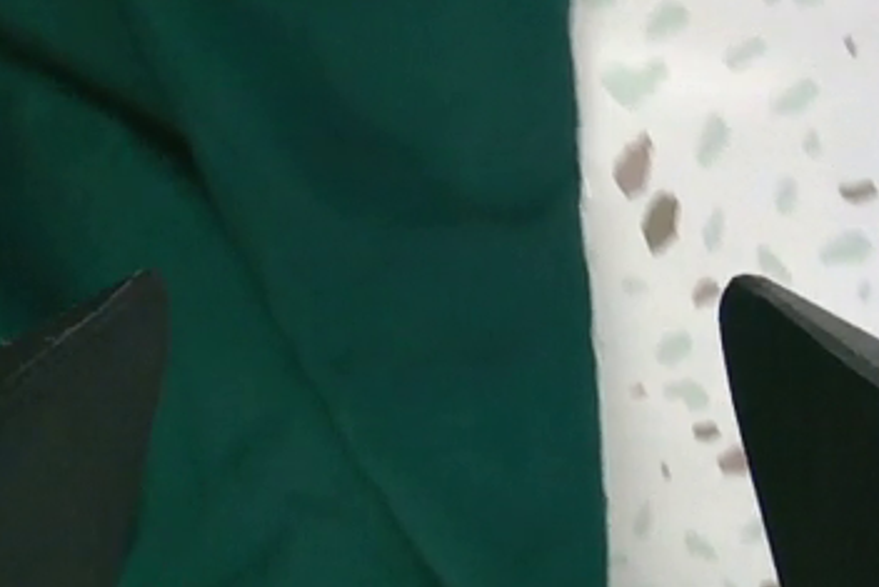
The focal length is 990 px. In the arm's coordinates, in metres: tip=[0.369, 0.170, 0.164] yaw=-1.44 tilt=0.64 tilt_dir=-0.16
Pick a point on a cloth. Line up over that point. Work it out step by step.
Cloth: at (278, 91)
Going straight down, the gripper lands at: (348, 119)
Gap right in the picture ~ -0.020 m
Gap up in the picture ~ 0.009 m
Picture right, in the arm's axes = (cos(yaw), sin(yaw)) = (cos(-1.44), sin(-1.44)) = (0.130, -0.991)
Picture up, in the arm's axes = (-sin(yaw), cos(yaw)) = (0.991, 0.130)
Move = gap right * picture right + gap up * picture up = -0.020 * (0.130, -0.991) + 0.009 * (0.991, 0.130) = (0.006, 0.021) m
Target = tip + move = (0.369, 0.170) + (0.006, 0.021) = (0.375, 0.191) m
Length of the move = sqrt(0.006**2 + 0.021**2) = 0.022 m
Lined up already (within 0.02 m)? 0.022 >= 0.02, so no
